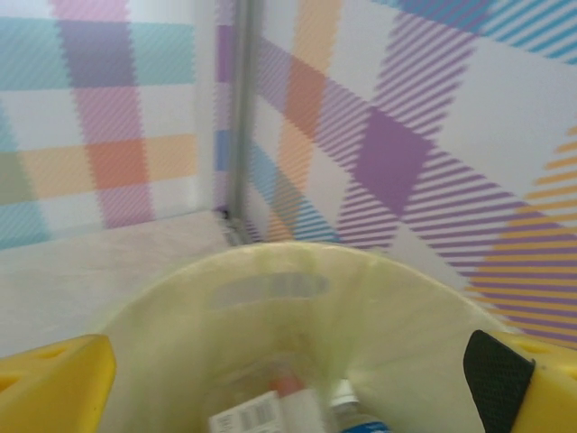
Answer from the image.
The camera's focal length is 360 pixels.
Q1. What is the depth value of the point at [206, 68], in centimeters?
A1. 57.2

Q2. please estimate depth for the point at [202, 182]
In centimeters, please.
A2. 70.1

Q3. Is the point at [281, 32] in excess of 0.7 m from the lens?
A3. no

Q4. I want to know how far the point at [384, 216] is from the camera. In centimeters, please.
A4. 38.3

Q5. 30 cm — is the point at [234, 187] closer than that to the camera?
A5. no

